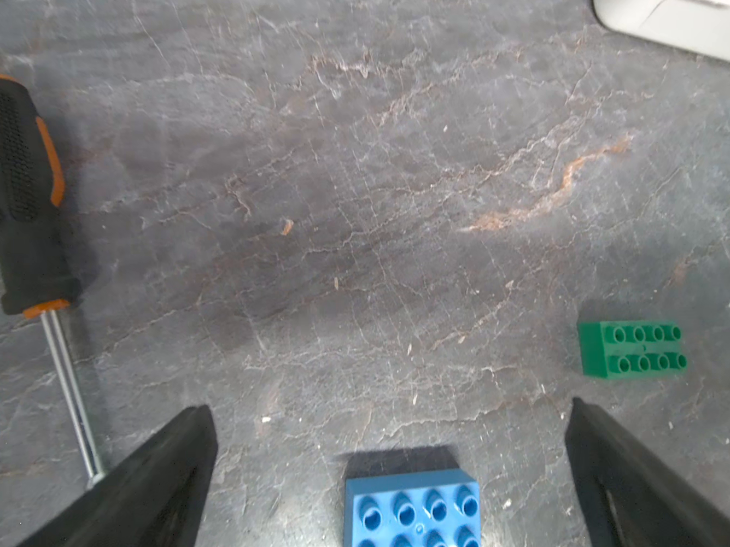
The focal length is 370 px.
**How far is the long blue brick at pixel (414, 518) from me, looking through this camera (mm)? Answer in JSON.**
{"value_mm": 165}

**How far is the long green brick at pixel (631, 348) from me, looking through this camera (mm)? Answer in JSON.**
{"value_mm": 226}

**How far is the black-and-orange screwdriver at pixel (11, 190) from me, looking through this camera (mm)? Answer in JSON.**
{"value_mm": 144}

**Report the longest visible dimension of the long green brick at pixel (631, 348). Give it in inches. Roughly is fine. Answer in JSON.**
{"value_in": 3}

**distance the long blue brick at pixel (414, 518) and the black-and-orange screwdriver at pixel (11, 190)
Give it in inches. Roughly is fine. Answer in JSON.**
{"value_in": 8}

